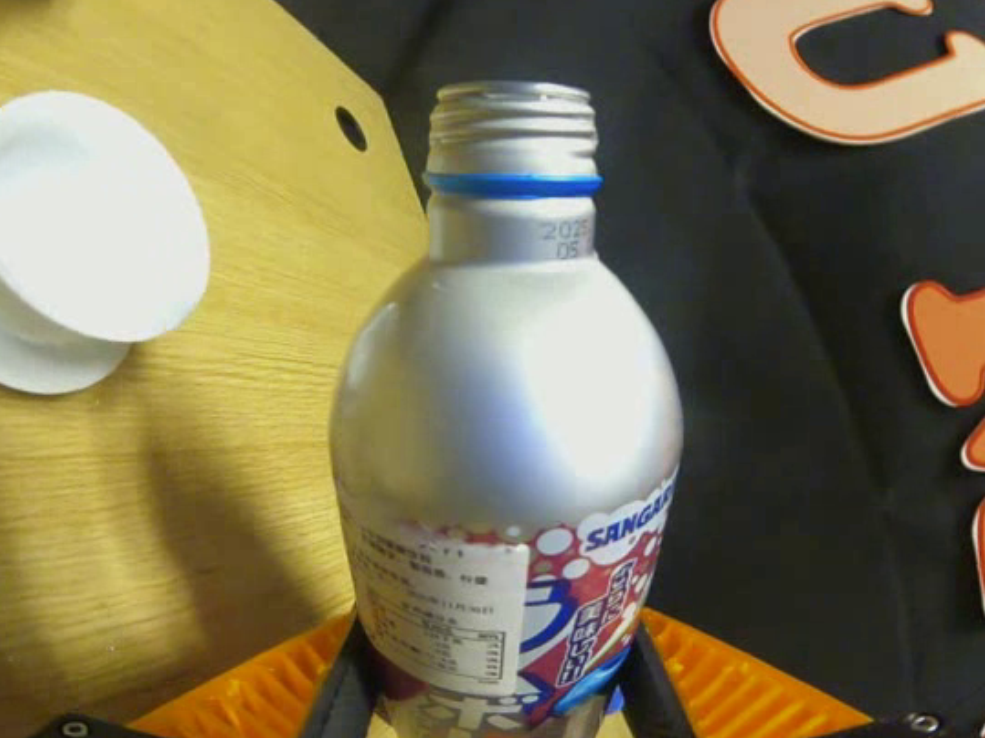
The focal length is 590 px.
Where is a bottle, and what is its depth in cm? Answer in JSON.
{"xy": [508, 406], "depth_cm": 7.6}
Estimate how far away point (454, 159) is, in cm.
8.0
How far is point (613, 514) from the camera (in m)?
0.081
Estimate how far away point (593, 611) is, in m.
0.089
